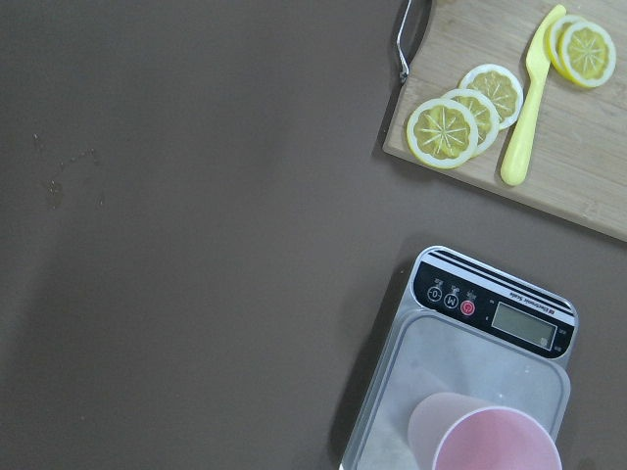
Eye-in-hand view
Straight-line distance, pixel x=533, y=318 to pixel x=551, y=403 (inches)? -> 2.6 inches
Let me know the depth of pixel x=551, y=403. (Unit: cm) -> 35.0 centimetres
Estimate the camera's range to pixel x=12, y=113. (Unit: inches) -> 14.2 inches
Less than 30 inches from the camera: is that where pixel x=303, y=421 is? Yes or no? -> yes
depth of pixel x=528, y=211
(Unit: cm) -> 40.3 centimetres
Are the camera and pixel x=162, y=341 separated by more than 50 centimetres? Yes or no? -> no
